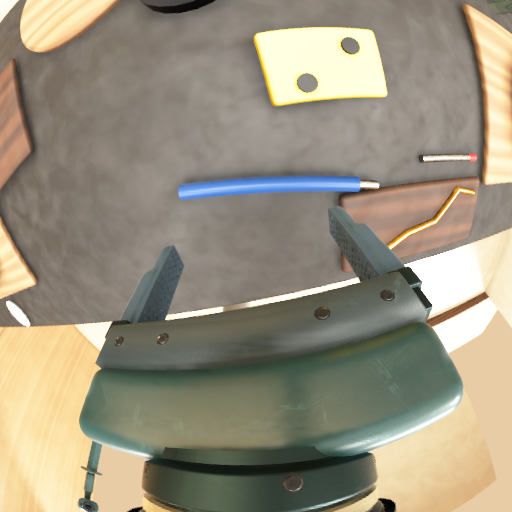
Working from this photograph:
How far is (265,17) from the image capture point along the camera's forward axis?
14.0 cm

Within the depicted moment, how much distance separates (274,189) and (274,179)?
12 mm

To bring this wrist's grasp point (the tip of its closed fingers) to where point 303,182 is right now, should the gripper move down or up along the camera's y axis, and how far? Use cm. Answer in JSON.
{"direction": "up", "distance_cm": 7.2}

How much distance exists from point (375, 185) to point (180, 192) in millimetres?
242

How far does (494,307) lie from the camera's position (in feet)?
7.120

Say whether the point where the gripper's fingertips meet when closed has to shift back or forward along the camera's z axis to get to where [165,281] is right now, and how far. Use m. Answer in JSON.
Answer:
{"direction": "back", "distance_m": 0.023}

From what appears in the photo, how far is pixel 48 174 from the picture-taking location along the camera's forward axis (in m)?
0.219

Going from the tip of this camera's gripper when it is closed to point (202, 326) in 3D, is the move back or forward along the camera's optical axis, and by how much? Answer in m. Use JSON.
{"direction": "back", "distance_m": 0.087}

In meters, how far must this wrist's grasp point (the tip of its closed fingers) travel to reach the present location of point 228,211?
0.137

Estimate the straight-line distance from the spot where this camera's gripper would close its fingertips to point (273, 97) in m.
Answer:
0.155

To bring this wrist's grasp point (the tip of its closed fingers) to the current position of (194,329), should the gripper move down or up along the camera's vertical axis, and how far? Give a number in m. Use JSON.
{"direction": "down", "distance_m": 0.036}

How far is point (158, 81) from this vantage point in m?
0.179

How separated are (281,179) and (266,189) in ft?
0.068

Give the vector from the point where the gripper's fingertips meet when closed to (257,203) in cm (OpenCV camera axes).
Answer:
(0.5, -5.4, 12.0)

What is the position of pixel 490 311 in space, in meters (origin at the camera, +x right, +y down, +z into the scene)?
(4.188, 0.991, 2.214)

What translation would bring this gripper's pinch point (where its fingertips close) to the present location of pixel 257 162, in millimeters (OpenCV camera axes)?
(5, -98, 91)

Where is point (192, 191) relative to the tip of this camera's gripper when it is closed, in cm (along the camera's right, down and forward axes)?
(-7.0, -6.2, 8.8)

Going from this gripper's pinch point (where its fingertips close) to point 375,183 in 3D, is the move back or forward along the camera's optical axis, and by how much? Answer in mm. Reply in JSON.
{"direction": "forward", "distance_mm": 91}

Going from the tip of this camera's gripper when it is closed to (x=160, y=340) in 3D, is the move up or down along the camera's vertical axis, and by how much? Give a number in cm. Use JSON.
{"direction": "down", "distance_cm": 4.0}

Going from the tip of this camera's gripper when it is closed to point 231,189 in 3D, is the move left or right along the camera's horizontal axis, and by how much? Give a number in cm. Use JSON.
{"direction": "left", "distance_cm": 2.5}
